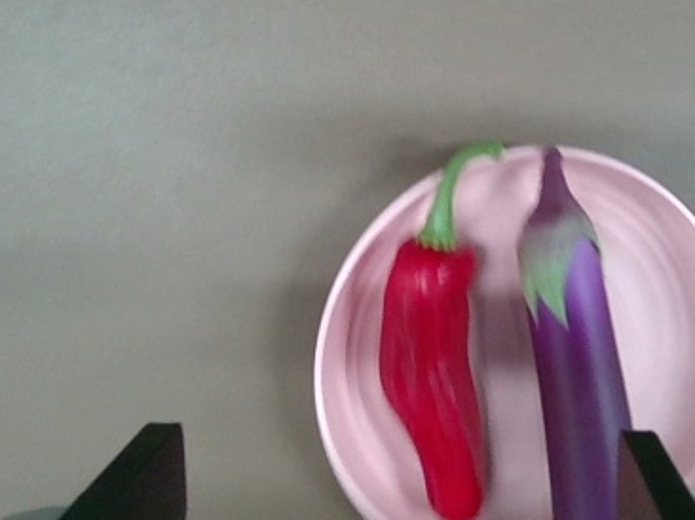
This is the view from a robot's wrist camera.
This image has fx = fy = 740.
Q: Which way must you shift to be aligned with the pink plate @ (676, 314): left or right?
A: Right
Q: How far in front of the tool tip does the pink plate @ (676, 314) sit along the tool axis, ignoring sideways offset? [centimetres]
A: About 19 cm
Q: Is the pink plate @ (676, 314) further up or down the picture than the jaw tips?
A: Up
